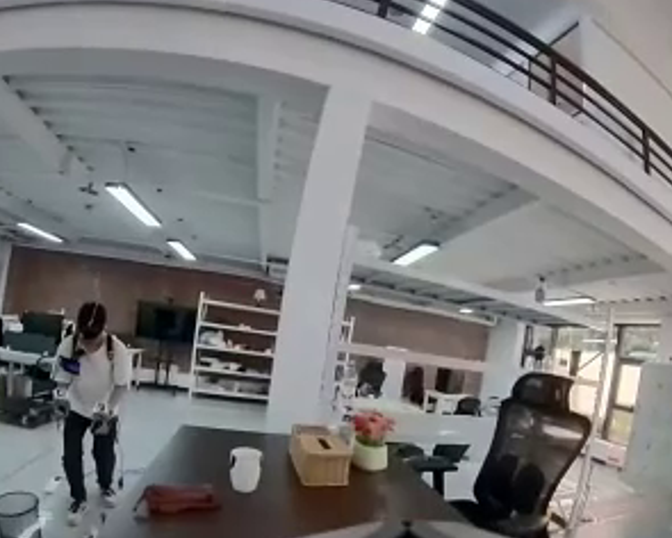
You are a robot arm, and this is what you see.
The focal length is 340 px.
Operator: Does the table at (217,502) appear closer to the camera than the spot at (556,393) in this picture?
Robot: Yes
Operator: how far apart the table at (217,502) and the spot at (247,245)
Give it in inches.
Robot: A straight line from the table at (217,502) to the spot at (247,245) would be 171.9 in long.
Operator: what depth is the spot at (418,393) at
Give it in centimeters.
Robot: Looking through the camera, the spot at (418,393) is about 562.8 cm away.
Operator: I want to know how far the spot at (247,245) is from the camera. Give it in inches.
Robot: Relative to the camera, the spot at (247,245) sits at a depth of 188.0 in.
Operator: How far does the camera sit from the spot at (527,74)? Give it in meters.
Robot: The spot at (527,74) lies at roughly 1.952 m from the camera.
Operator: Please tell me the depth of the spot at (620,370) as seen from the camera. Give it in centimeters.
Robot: The spot at (620,370) sits 377.9 cm from the camera.
